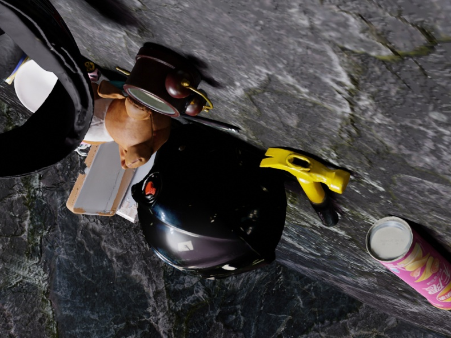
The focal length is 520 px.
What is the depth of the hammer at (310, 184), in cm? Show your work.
Opposite edges: (260, 162), (342, 193)
Real span across the line of sight ~ 13.5 cm
Span in pixels = sqrt((342 - 260)**2 + (193 - 162)**2) = 88 px
Distance = focal length * real span / span in pixels = 520 * 13.5 / 88 = 79.8 cm
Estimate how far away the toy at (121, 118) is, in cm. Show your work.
Opposite edges: (91, 84), (170, 131)
Real span across the line of sight ~ 14.3 cm
Span in pixels = sqrt((170 - 91)**2 + (131 - 84)**2) = 92 px
Distance = focal length * real span / span in pixels = 520 * 14.3 / 92 = 80.8 cm
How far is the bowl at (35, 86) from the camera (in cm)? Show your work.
Opposite edges: (52, 72), (27, 109)
Real span across the line of sight ~ 8.1 cm
Span in pixels = sqrt((52 - 27)**2 + (109 - 72)**2) = 45 px
Distance = focal length * real span / span in pixels = 520 * 8.1 / 45 = 93.6 cm
